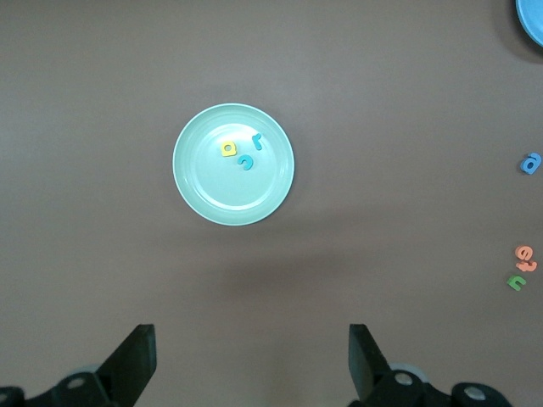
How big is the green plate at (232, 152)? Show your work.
Real span ≈ 19.6 cm
Edges: (233, 103), (233, 225)
Apparent span = 225 − 103 = 122 px
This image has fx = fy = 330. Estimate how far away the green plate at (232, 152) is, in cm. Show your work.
Distance from the camera = focal length × real span / apparent span = 330 × 19.6 / 122 = 53.0 cm
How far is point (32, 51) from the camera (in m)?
0.526
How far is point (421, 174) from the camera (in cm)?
55.6
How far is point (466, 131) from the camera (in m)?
0.544
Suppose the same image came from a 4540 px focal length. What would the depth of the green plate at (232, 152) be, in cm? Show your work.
Distance from the camera = focal length × real span / apparent span = 4540 × 19.6 / 122 = 729.4 cm
